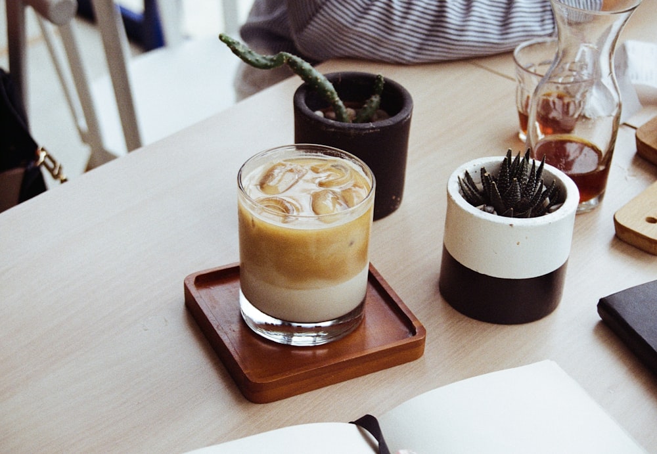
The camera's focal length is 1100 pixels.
* **camera range to the white and black ceramic pot at (x=506, y=253):** 706 millimeters.
* **length (the ice cube at (x=280, y=177)):** 31 millimeters.
* **the drinking glass at (x=305, y=242) width:** 80 millimeters.
* **the white and black ceramic pot at (x=506, y=253) real width:** 83 millimeters.
